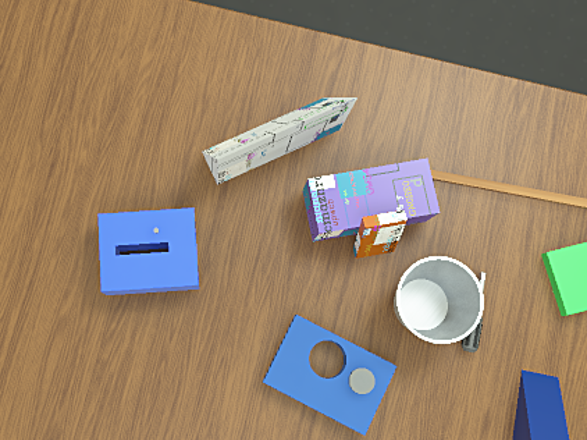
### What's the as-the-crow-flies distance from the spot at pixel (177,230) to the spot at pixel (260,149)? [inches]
5 inches.

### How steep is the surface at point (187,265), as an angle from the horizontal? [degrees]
0°.

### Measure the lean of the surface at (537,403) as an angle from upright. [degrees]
52°.

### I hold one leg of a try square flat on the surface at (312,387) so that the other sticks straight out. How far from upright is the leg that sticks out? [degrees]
0°.

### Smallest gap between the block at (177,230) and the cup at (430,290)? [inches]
8 inches.

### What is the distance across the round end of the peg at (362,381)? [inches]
1 inch.

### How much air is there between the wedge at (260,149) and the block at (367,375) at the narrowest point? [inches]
7 inches.

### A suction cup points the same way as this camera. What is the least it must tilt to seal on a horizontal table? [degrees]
11°.

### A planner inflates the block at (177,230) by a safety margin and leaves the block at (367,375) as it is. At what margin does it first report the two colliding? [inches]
4 inches.

